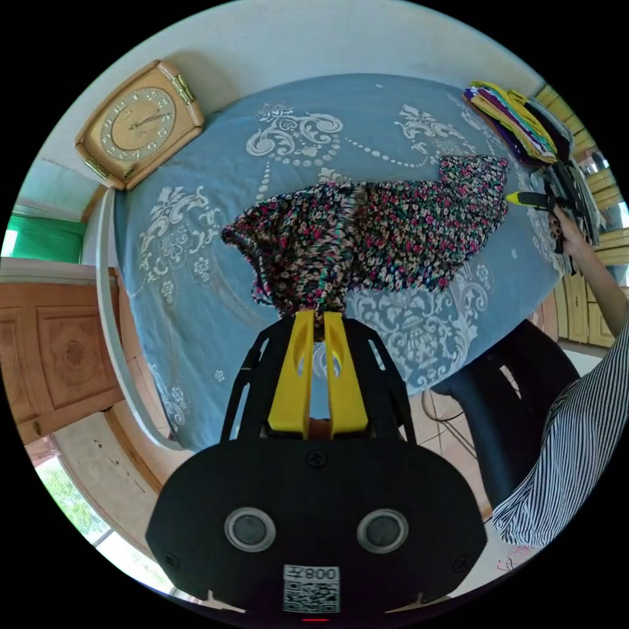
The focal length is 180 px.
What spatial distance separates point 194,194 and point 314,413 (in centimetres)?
54.9

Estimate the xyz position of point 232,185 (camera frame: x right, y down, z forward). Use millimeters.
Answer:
(-186, -294, 310)

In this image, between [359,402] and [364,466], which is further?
[359,402]

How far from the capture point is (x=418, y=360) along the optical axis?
1.013 feet

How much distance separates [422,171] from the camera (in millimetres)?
289

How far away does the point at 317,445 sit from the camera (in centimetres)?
5.1

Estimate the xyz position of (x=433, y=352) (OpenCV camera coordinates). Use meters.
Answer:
(0.220, 0.061, 0.306)

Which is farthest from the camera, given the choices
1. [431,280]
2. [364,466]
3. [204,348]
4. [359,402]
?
[204,348]

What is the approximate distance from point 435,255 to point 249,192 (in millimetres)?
384

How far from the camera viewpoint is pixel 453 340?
0.301 meters

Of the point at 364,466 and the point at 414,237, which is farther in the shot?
the point at 414,237

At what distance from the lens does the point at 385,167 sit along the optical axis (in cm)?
29.4

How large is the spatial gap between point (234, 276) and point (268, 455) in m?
0.334

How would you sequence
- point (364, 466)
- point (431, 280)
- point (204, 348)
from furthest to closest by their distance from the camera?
1. point (204, 348)
2. point (431, 280)
3. point (364, 466)

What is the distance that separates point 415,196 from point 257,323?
38.7cm

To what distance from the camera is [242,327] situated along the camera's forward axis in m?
0.325

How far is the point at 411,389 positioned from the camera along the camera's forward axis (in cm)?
31.2

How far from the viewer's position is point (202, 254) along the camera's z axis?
1.056ft

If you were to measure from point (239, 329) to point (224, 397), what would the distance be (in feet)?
0.491

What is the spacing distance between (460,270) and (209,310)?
51.1cm

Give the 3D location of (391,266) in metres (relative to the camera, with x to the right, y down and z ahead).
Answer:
(0.122, -0.088, 0.283)

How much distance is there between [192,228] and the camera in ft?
1.049

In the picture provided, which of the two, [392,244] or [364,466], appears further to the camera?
[392,244]
